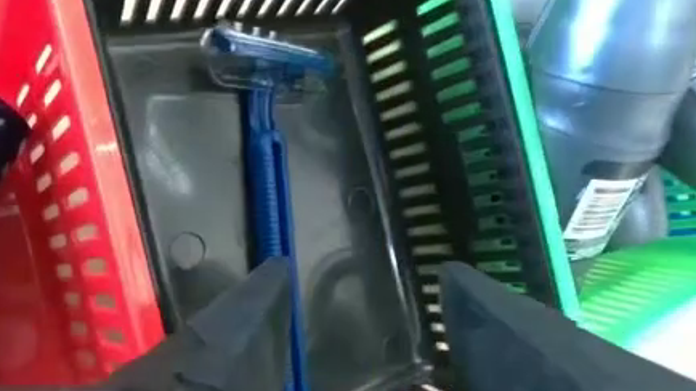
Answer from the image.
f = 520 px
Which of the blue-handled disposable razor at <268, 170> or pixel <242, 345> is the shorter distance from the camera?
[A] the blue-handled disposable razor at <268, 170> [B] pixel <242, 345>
[B] pixel <242, 345>

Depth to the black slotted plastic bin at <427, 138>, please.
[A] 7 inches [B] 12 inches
[A] 7 inches

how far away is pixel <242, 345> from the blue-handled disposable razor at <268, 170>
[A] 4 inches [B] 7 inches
[A] 4 inches

